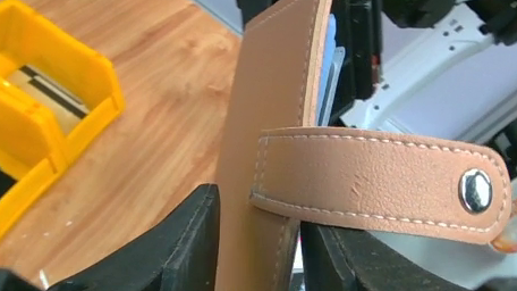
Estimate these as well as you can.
To back away from the card holder at (x=342, y=177), should the gripper move toward the left or right side of the image? left
Reading the photo left to right like a line of English text, do you come to the silver stud before or after the photo's centre? after
